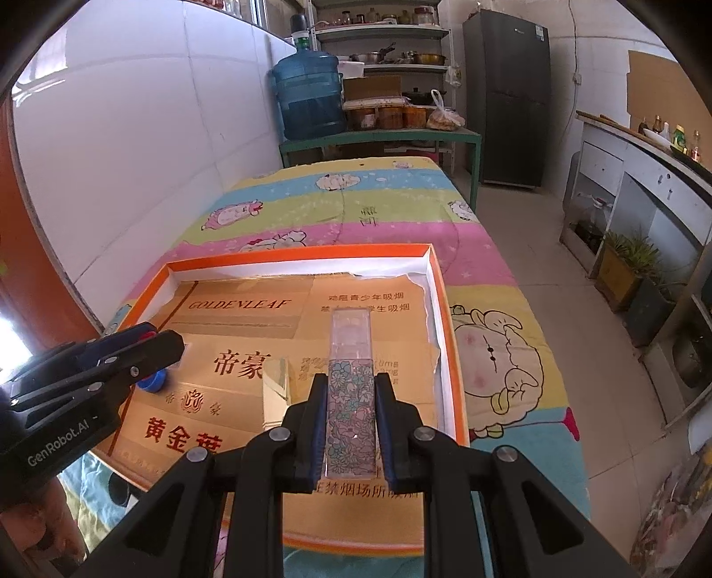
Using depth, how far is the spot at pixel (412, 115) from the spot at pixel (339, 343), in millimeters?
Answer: About 1117 millimeters, straight-line.
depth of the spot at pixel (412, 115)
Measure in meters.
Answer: Close to 0.869 meters.
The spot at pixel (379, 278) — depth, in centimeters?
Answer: Around 24.6 centimeters.
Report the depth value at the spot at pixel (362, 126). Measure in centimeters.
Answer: It's roughly 90.7 centimeters from the lens.
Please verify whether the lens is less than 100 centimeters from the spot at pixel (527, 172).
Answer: No.
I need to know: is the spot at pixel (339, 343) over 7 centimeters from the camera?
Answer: Yes.
